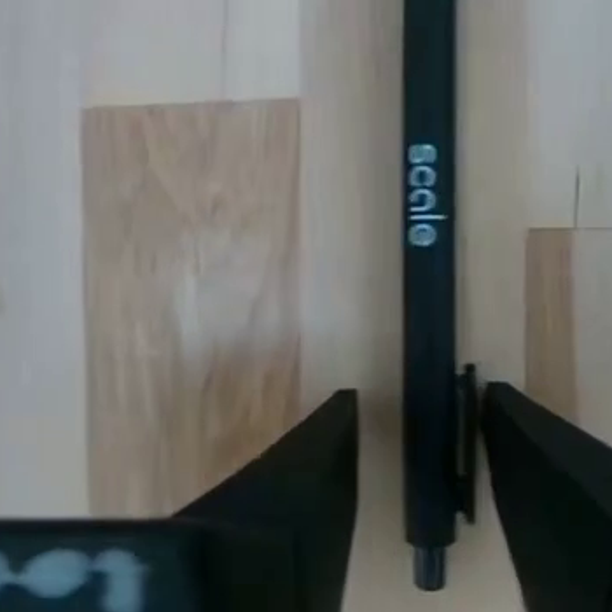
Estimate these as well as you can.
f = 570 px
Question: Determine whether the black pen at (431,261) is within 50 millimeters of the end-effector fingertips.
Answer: Yes

